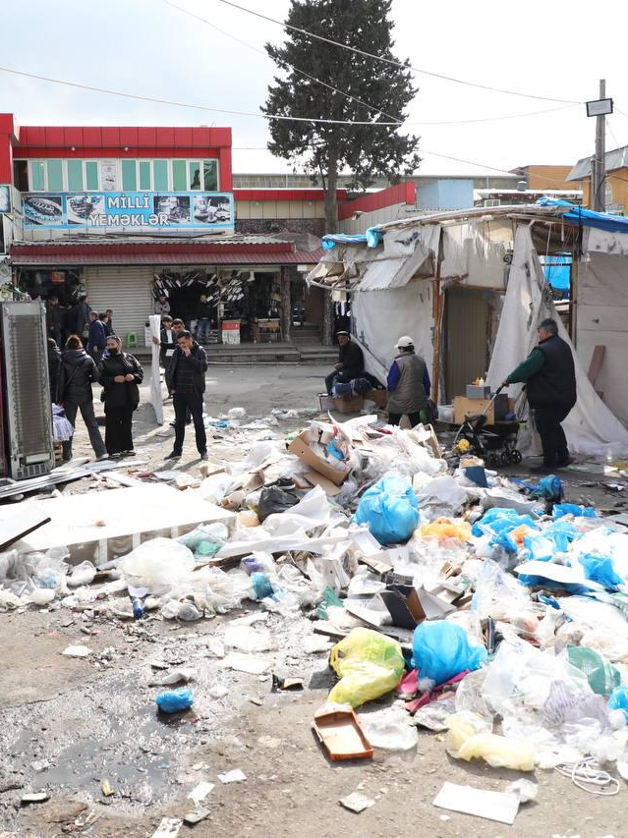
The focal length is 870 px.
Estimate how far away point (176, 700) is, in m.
4.152
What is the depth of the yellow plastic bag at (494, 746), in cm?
368.6
